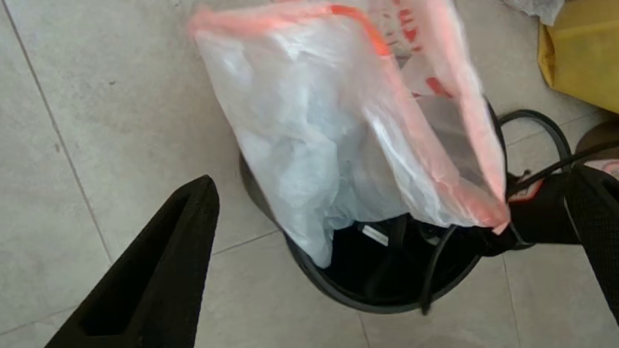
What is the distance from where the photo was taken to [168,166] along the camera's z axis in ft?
2.11

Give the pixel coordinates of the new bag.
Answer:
(324, 105)

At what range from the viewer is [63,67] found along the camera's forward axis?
0.59 meters

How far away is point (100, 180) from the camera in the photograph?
61.8 centimetres

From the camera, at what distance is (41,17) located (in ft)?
1.89

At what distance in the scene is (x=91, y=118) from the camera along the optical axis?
607mm

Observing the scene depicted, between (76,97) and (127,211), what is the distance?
0.491ft

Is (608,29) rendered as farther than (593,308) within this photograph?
No

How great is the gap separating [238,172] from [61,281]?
0.853ft

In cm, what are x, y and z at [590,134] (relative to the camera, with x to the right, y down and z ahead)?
(54.1, -7.7, 87.2)

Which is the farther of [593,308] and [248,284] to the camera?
[593,308]

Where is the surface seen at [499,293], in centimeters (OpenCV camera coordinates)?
(35.7, 22.6, 85.1)

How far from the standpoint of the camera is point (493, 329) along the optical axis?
2.809 feet

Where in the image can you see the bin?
[354,294]

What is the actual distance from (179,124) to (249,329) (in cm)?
30.9

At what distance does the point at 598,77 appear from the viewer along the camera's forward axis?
759 millimetres

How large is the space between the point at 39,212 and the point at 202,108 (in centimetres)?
23.2

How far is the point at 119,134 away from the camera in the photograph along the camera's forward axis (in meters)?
0.62
